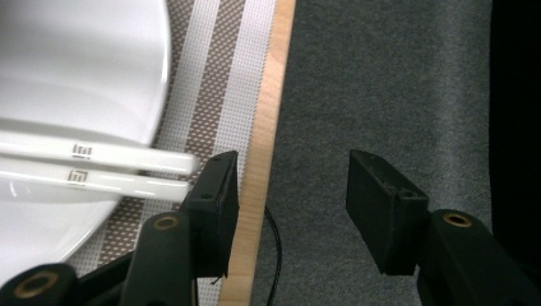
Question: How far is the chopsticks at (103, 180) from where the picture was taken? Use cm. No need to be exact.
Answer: 9 cm

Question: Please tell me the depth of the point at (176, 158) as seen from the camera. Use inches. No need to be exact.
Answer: 4 in

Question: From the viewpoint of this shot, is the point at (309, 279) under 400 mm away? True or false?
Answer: false

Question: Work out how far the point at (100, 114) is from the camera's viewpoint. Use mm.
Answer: 107 mm

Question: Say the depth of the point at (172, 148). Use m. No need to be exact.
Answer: 0.12 m

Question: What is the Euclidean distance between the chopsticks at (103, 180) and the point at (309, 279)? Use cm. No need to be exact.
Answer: 73 cm

